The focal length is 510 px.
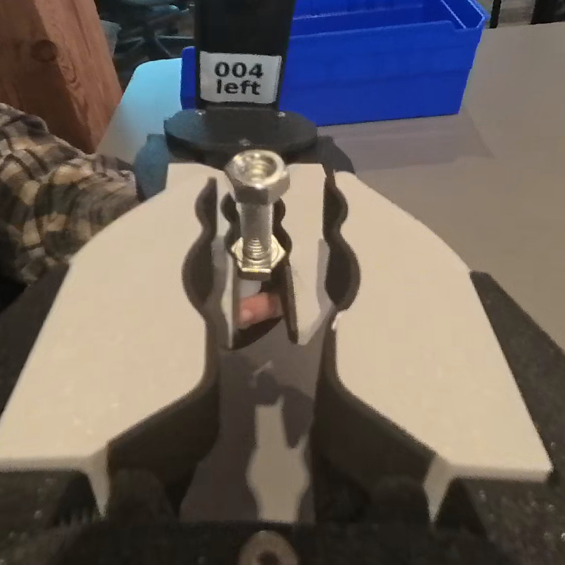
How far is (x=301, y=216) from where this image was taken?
0.602 ft

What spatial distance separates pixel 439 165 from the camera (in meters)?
0.456

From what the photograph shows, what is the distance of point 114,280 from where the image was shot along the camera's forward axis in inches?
3.54

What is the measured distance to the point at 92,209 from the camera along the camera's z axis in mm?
327

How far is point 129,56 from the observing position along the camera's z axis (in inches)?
93.30

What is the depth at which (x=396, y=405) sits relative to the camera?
0.238 feet

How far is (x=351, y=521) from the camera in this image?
26.4 centimetres

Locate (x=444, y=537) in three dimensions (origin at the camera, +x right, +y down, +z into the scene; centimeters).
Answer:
(1.6, 2.5, 5.6)

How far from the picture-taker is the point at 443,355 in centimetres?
8.0

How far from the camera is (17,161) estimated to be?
1.201ft

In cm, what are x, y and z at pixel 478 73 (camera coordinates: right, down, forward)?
(23.1, -25.1, 57.5)
